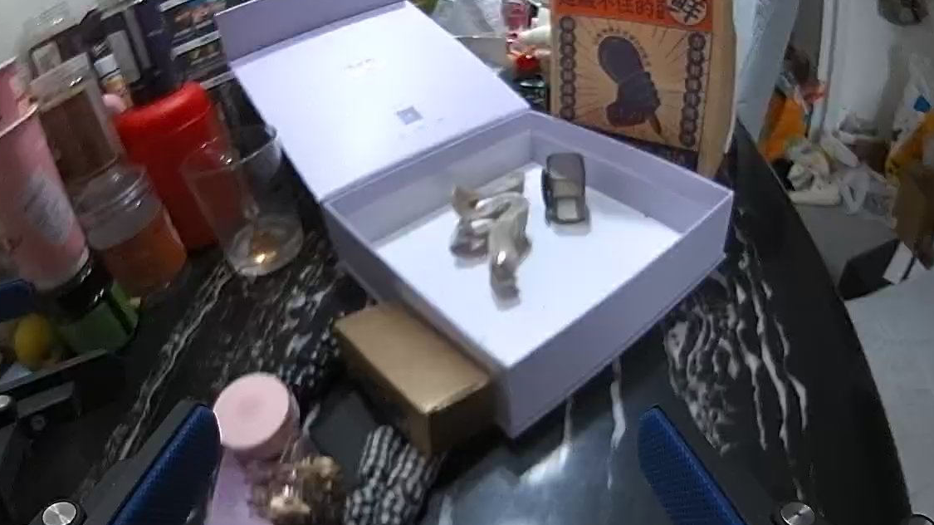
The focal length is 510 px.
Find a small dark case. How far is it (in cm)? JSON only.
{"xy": [563, 189], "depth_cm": 39.1}
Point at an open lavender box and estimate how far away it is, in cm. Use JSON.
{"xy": [621, 326], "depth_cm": 28.4}
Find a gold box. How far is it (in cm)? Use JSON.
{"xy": [414, 376], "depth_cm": 26.3}
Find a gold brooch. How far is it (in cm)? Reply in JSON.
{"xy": [298, 488], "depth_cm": 23.0}
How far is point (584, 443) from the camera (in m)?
0.257
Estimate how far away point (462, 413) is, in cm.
24.7
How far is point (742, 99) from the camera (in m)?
0.565
